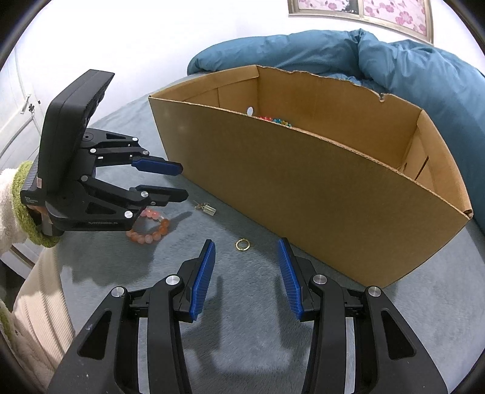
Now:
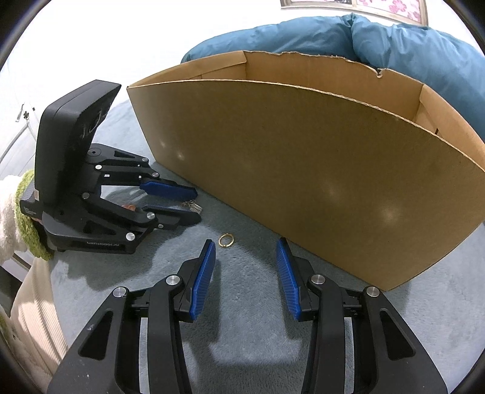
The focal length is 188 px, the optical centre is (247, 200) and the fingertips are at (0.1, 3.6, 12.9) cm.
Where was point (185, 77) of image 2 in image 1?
[202, 90]
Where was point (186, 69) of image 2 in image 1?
[204, 82]
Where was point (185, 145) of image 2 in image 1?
[199, 156]
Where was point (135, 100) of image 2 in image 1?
[155, 109]
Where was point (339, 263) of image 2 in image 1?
[336, 266]
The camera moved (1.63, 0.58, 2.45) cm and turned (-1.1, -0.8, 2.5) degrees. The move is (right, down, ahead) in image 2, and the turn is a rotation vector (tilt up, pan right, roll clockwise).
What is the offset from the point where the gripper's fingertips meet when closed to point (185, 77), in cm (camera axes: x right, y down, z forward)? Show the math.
Match in image 1: (202, 90)
Lens distortion: too large to triangulate
Depth ~ 20.1 cm
Right of the camera ~ -8.4 cm
Down from the camera ~ -16.5 cm
From the fingertips = (right, down, depth) - fingertips = (-8.4, -16.5, 20.1) - (0.1, 3.6, 12.9) = (-8.5, -20.1, 7.2) cm
If I closed now, would that point be between the fingertips? no
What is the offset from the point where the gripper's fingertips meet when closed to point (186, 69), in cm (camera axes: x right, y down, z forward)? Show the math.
Match in image 1: (204, 82)
Lens distortion: too large to triangulate
Depth ~ 19.7 cm
Right of the camera ~ -8.2 cm
Down from the camera ~ -17.7 cm
From the fingertips = (right, down, depth) - fingertips = (-8.2, -17.7, 19.7) - (0.1, 3.6, 12.9) = (-8.3, -21.3, 6.8) cm
If I closed now, would that point be between the fingertips? no
